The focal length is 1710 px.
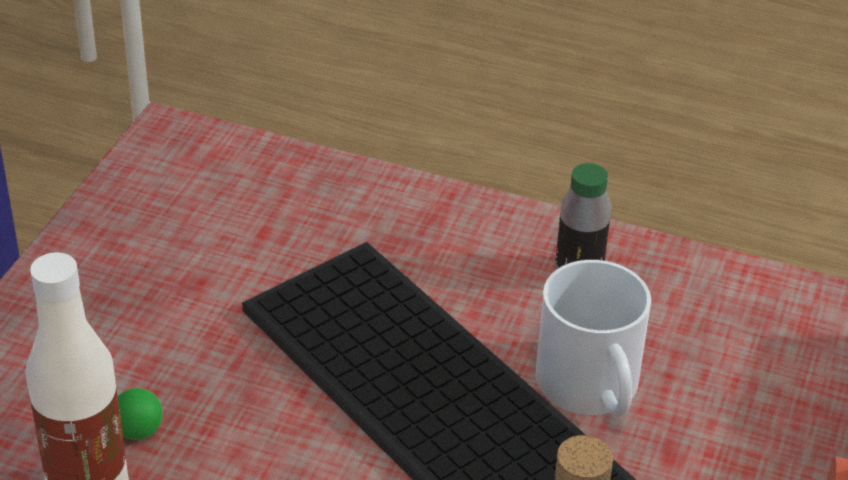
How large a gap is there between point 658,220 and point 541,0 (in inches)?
25.78

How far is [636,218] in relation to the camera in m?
2.752

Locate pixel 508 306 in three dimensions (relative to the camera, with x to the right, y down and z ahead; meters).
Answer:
(0.072, 0.056, 1.448)

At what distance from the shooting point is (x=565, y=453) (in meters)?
0.923

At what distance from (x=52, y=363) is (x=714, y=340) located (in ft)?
1.841

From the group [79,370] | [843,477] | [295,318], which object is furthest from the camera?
[295,318]

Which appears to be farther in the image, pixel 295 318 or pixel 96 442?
pixel 295 318

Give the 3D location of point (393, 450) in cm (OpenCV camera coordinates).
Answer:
(-2.3, 16.1, 130.6)

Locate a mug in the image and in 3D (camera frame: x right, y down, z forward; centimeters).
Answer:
(588,355), at (12.7, 8.9, 131.3)

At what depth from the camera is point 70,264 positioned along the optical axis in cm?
113.1

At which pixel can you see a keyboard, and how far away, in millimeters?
(412, 373), 1362 millimeters

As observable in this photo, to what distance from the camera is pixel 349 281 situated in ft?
4.740

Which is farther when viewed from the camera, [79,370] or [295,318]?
[295,318]

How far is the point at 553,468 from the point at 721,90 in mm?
1835

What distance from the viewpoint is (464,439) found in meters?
1.310

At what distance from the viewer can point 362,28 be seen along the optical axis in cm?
314.1

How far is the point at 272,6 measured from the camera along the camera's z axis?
3188 mm

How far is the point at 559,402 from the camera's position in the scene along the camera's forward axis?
1358 mm

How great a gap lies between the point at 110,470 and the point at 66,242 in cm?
32.3
